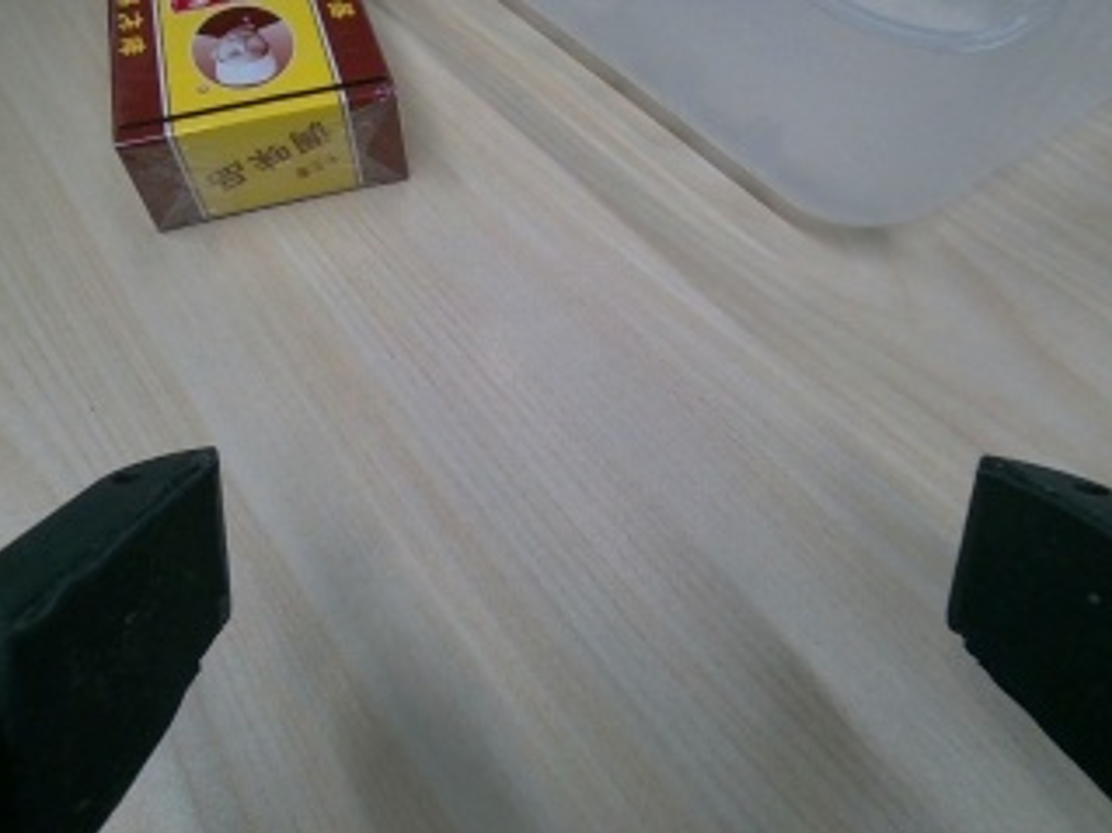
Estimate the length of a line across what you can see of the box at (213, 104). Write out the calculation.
True size ≈ 5.8 cm
Opposite edges: (112, 119), (388, 79)
Apparent size = √((388 − 112)² + (119 − 79)²) = 279 px
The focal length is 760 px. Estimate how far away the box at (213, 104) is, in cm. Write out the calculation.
Distance from the camera = focal length × true size / apparent size = 760 × 5.8 / 279 = 15.8 cm
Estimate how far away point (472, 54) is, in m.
0.21
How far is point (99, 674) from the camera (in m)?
0.07
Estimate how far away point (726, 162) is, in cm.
18.2
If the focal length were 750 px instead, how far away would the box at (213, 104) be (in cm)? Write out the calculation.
Distance from the camera = focal length × true size / apparent size = 750 × 5.8 / 279 = 15.6 cm
